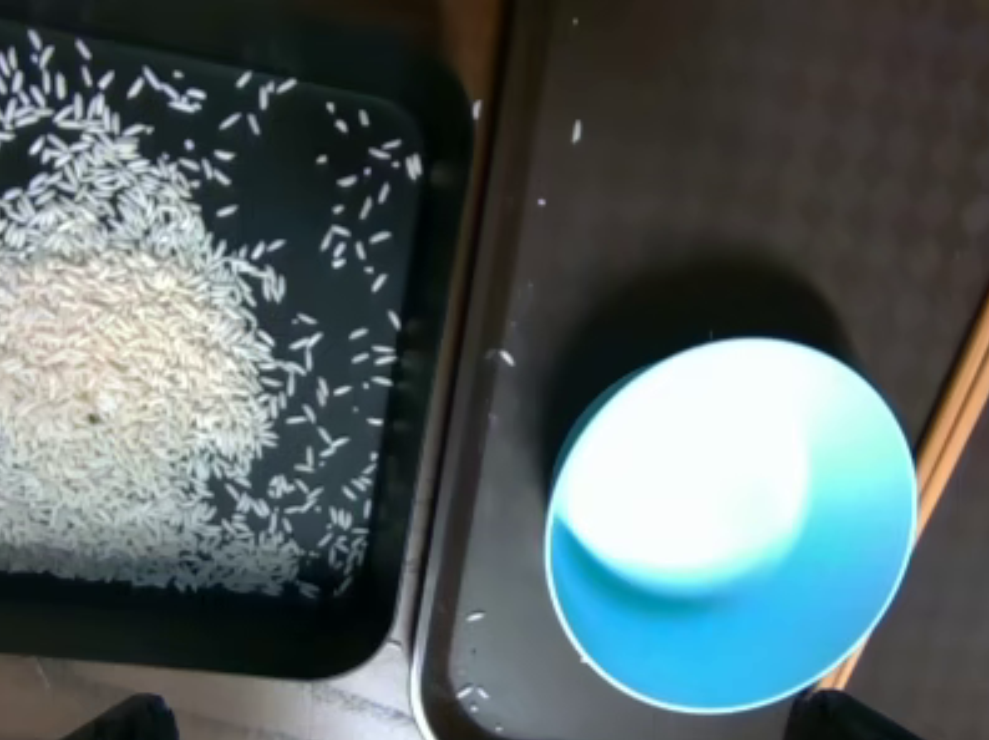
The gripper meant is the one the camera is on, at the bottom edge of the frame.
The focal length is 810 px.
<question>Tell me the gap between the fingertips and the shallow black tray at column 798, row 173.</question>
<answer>approximately 9.6 in</answer>
